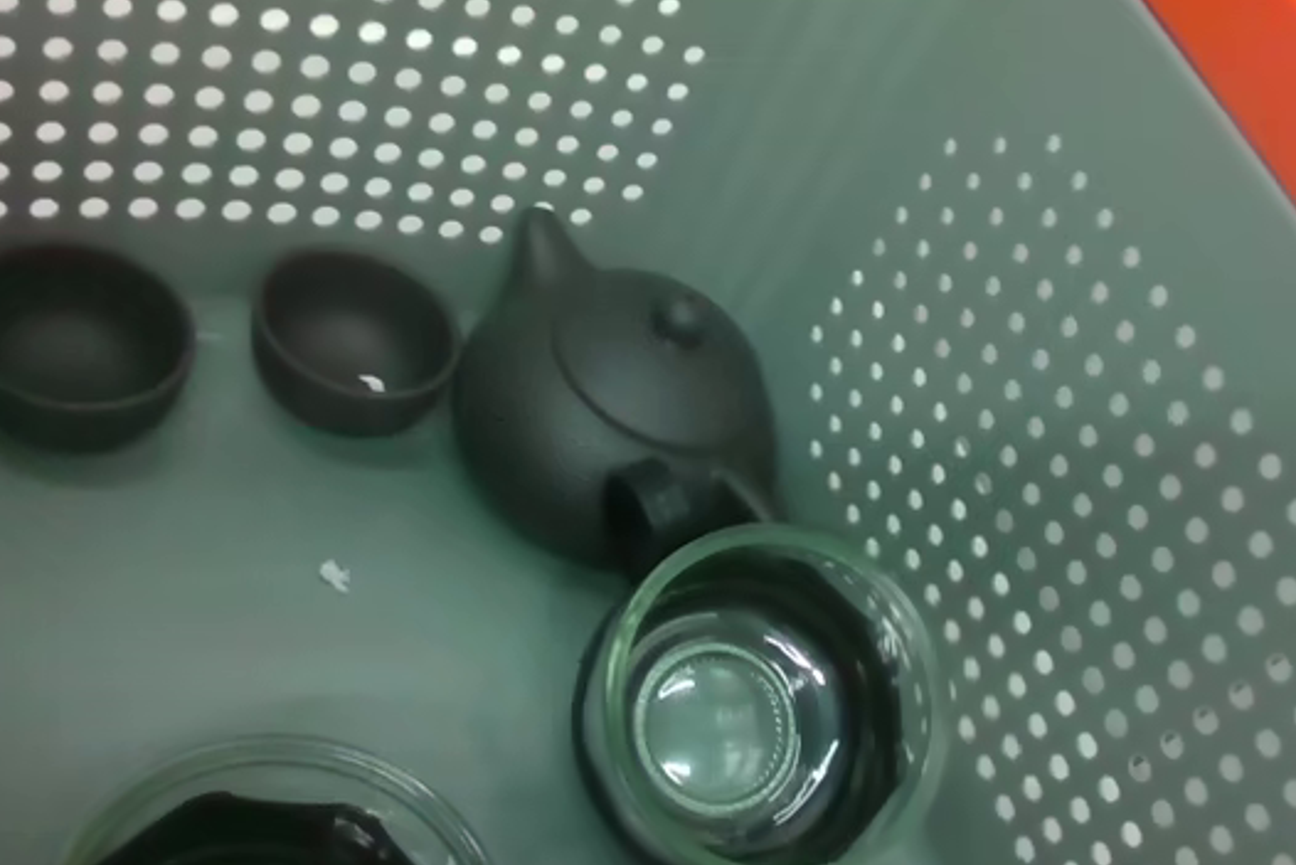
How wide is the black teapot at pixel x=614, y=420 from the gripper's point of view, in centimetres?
7.9 centimetres

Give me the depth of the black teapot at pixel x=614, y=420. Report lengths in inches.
Roughly 13.0 inches from the viewpoint.

